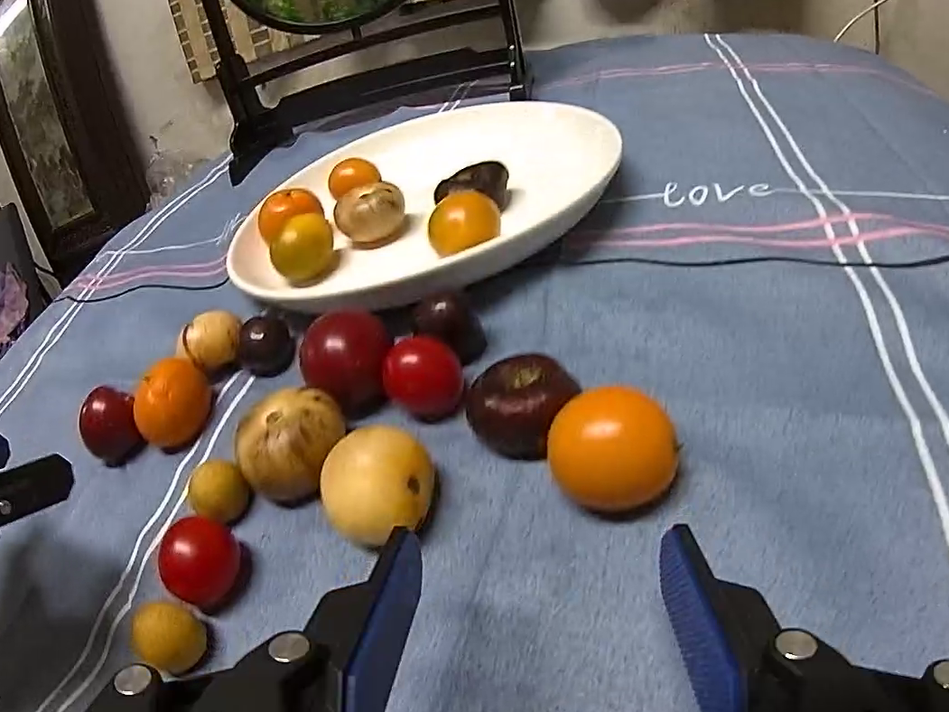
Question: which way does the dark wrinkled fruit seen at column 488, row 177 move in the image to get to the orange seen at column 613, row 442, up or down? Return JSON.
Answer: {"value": "down"}

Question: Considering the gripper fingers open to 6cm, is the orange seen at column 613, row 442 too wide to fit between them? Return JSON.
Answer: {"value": false}

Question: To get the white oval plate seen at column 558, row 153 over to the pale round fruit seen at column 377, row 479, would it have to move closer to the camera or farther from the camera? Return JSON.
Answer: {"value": "closer"}

